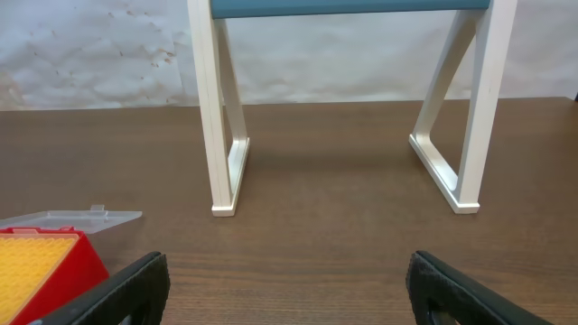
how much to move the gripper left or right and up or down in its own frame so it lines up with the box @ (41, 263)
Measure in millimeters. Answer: left: 203, down: 110
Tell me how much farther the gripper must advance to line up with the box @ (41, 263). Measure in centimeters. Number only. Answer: 9.6
